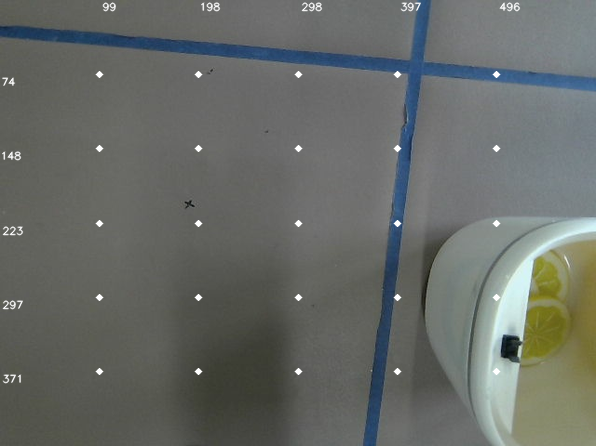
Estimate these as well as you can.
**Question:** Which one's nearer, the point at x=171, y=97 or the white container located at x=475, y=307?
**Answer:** the white container located at x=475, y=307

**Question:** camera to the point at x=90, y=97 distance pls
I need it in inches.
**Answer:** 13.7 in

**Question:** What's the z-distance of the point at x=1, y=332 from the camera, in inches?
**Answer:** 14.2 in

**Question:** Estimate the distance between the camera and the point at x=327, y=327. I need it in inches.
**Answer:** 13.7 in

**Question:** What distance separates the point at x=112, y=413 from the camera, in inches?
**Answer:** 14.2 in

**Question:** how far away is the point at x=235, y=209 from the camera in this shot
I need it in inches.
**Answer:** 13.7 in

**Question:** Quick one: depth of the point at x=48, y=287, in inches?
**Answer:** 14.1 in

